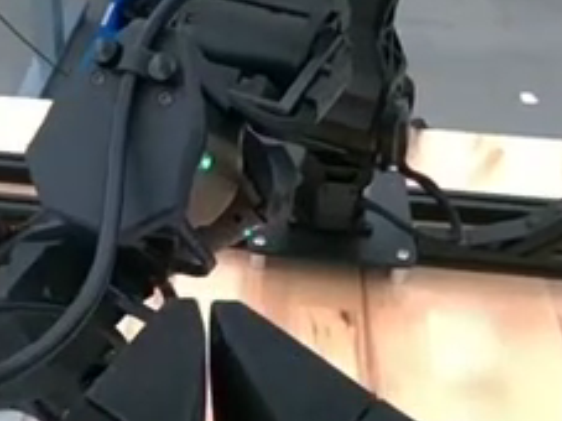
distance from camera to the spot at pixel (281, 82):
336mm
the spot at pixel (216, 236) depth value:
353mm
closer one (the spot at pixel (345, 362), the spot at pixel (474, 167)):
the spot at pixel (345, 362)
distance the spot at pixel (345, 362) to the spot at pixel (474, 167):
263mm
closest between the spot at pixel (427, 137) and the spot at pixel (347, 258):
the spot at pixel (347, 258)
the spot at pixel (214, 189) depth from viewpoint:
301mm
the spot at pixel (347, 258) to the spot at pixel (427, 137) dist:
202mm
